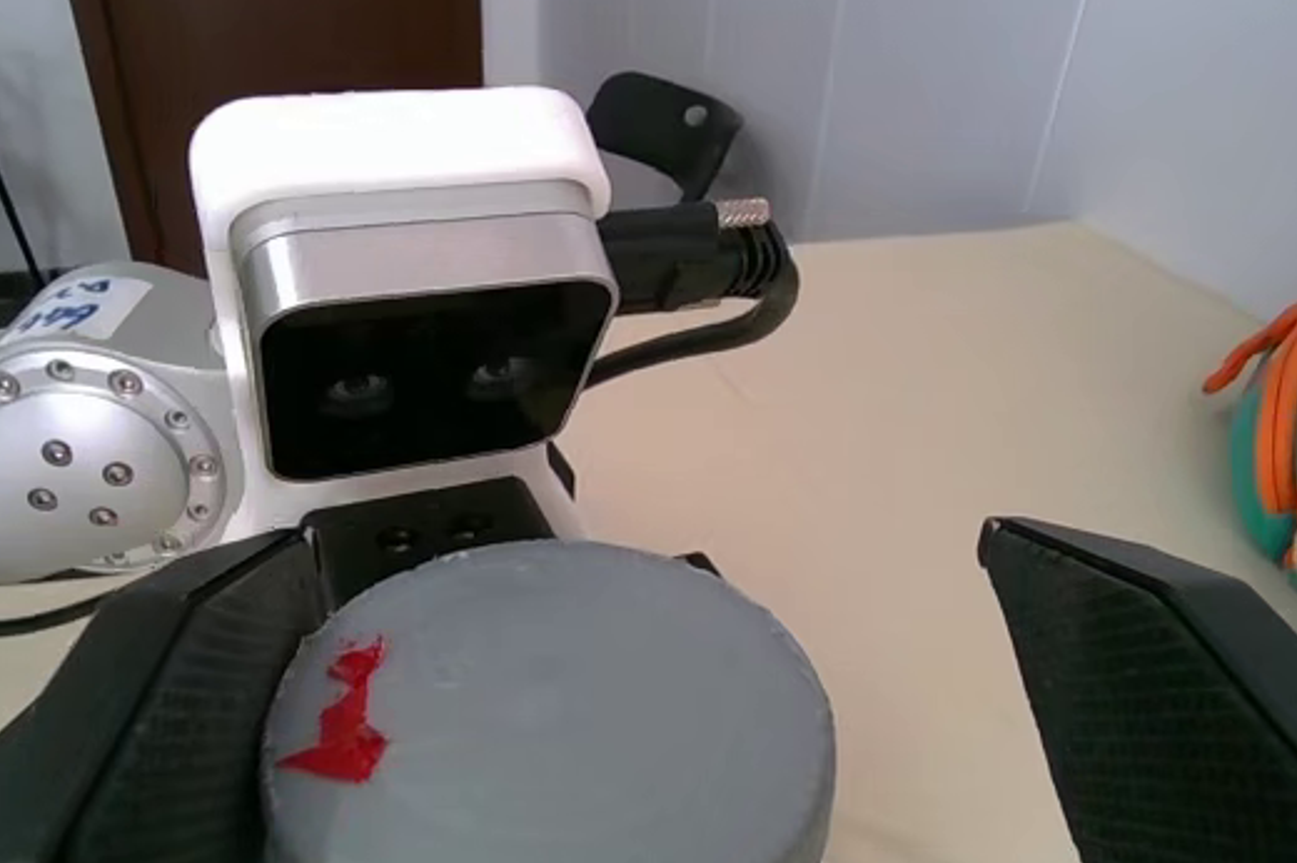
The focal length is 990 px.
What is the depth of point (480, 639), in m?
0.088
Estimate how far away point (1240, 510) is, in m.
0.435
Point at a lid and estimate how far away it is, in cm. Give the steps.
Position in the image: (544, 764)
Opposite edges: (267, 801), (835, 764)
Size in pixels = sqrt((835 - 267)^2 + (801 - 764)^2) = 569 px
Physical size ≈ 4.4 cm
Depth = focal length * physical size / size in pixels = 990 * 4.4 / 569 = 7.7 cm
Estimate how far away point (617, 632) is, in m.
0.088
